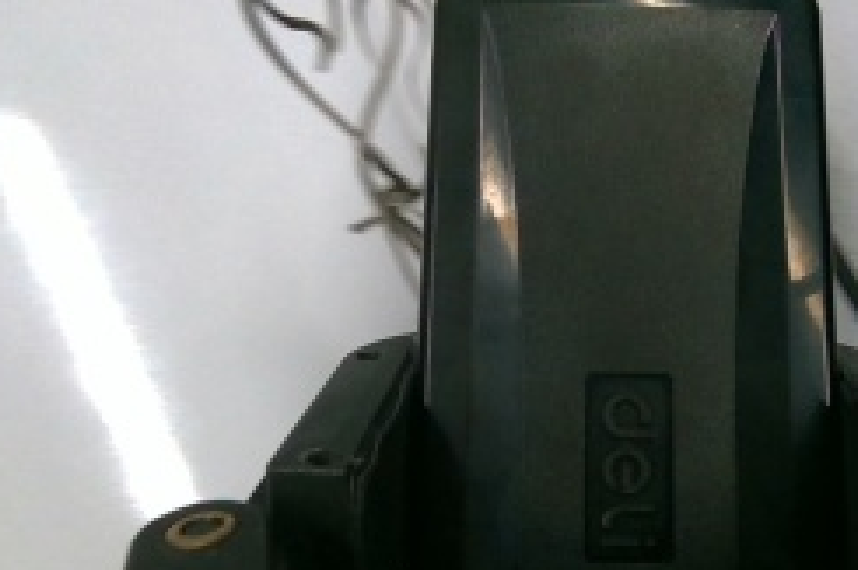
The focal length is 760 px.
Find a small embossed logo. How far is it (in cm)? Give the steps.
Location: (632, 480)
Endpoints: (628, 375), (628, 561)
Apparent size = 561 − 375 = 186 px
Real size ≈ 1.8 cm
Distance = focal length × real size ÷ apparent size = 760 × 1.8 ÷ 186 = 7.4 cm
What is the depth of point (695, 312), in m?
0.08
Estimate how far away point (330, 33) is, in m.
0.12
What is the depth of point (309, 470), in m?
0.06
